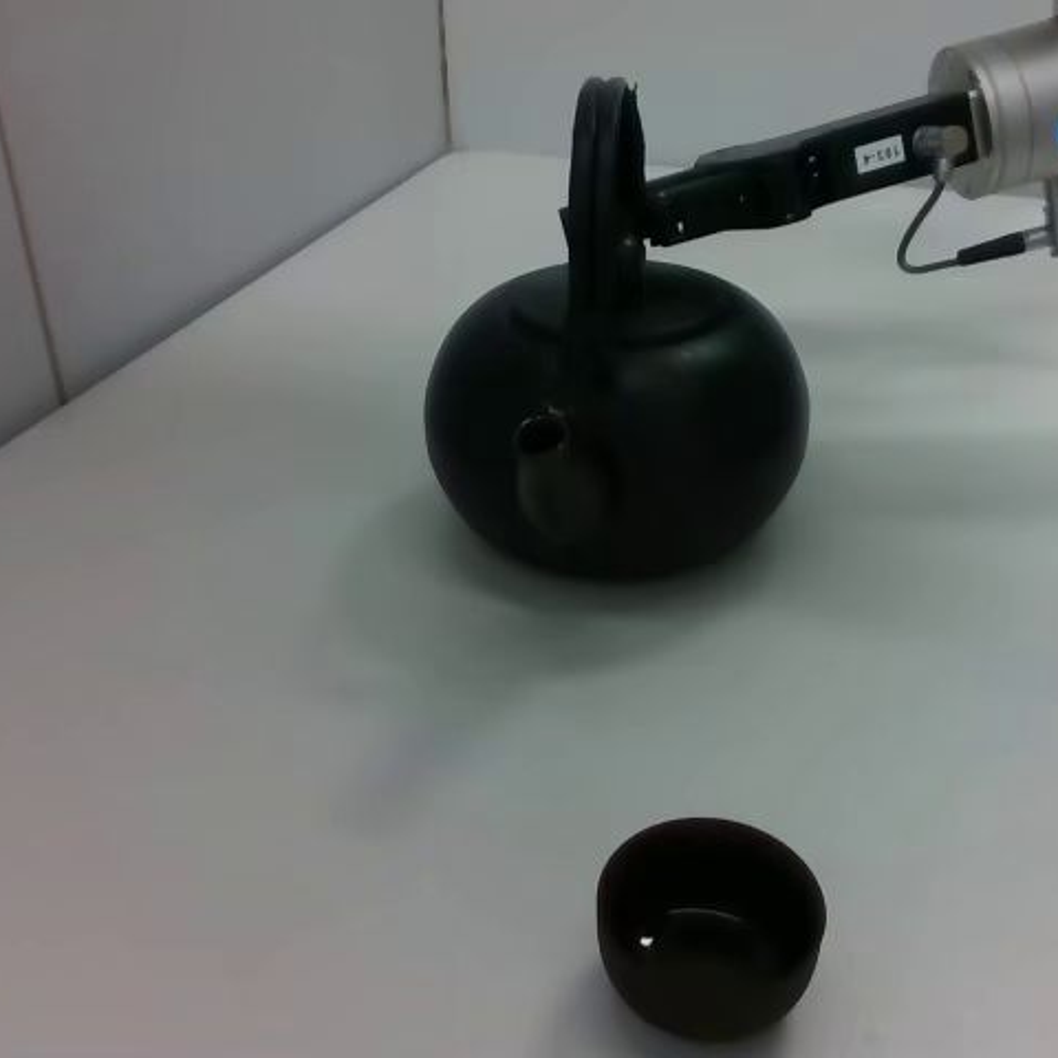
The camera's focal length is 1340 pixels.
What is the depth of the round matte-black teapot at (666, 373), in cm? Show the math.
True size ≈ 11.7 cm
Edge pixels: (503, 285), (803, 448)
Size in pixels = √((803 − 503)² + (448 − 285)²) = 341 px
Depth = focal length × true size / size in pixels = 1340 × 11.7 / 341 = 46.0 cm
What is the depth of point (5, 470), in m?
0.543
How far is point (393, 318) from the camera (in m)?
0.671
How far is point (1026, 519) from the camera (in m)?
0.498
